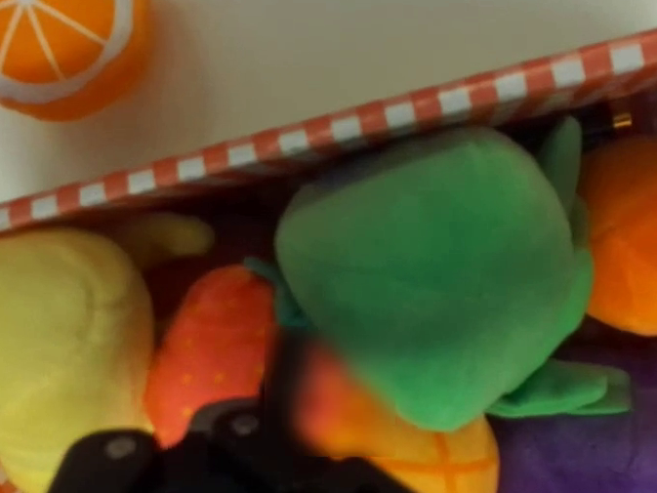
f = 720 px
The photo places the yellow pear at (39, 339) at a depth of 14.8 centimeters.
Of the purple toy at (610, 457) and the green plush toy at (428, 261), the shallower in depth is the green plush toy.
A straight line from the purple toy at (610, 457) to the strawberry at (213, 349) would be 10.5 centimeters long.
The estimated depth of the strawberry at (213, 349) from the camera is 16.0 centimeters.
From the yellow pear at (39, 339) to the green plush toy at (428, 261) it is 8.0 centimeters.
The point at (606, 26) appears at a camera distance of 21.8 centimeters.
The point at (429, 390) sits 14.4 centimeters from the camera.
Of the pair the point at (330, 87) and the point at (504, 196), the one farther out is the point at (330, 87).
